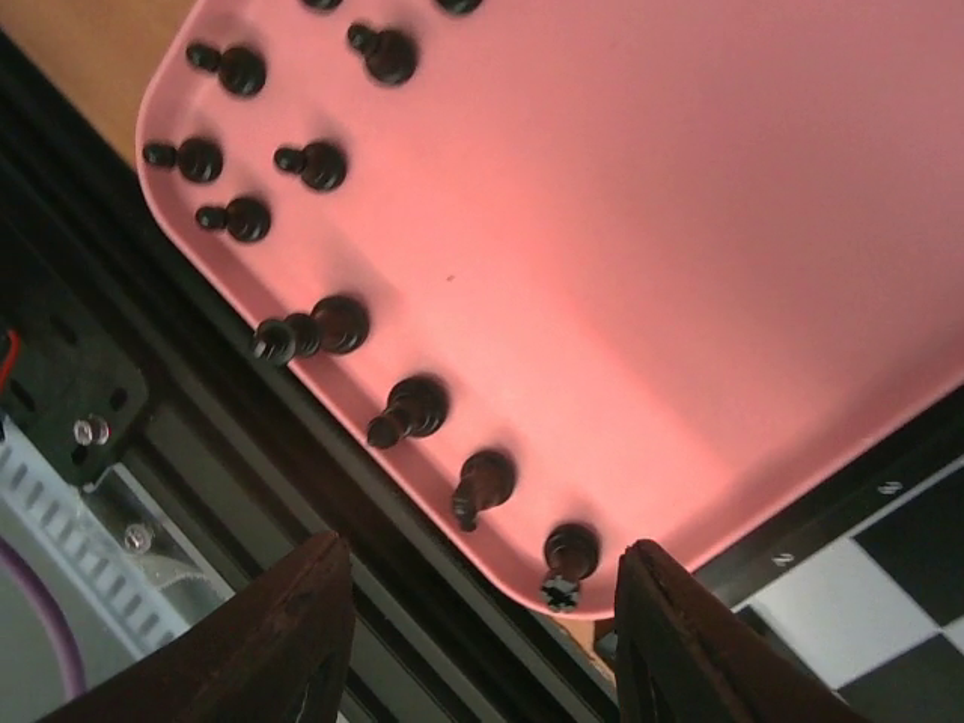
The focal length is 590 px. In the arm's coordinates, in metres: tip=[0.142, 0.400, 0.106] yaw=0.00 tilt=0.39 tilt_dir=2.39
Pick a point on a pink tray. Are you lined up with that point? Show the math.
Pink tray: at (660, 226)
Going straight down, the gripper lands at: (575, 421)
Gap right in the picture ≈ 0.022 m
Gap up in the picture ≈ 0.057 m
Picture right, in the arm's axes = (cos(yaw), sin(yaw)) = (cos(0.00), sin(0.00)) = (1.000, 0.000)
Picture up, in the arm's axes = (-sin(yaw), cos(yaw)) = (0.000, 1.000)
Move = gap right × picture right + gap up × picture up = 0.022 × (1.000, 0.000) + 0.057 × (0.000, 1.000) = (0.022, 0.057) m
Goal = tip + move = (0.142, 0.400) + (0.022, 0.057) = (0.164, 0.457) m
Length of the move = √(0.022² + 0.057²) = 0.061 m
Lined up (within 0.02 m)? 0.061 ≥ 0.02, so no
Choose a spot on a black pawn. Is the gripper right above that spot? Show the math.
Black pawn: at (389, 53)
Going straight down, the gripper lands at: (575, 421)
Gap right in the picture ≈ -0.053 m
Gap up in the picture ≈ 0.104 m
Picture right, in the arm's axes = (cos(yaw), sin(yaw)) = (cos(0.00), sin(0.00)) = (1.000, 0.000)
Picture up, in the arm's axes = (-sin(yaw), cos(yaw)) = (0.000, 1.000)
Move = gap right × picture right + gap up × picture up = -0.053 × (1.000, 0.000) + 0.104 × (0.000, 1.000) = (-0.053, 0.104) m
Goal = tip + move = (0.142, 0.400) + (-0.053, 0.104) = (0.089, 0.504) m
Length of the move = √((-0.053)² + 0.104²) = 0.117 m
Lined up (within 0.02 m)? 0.117 ≥ 0.02, so no
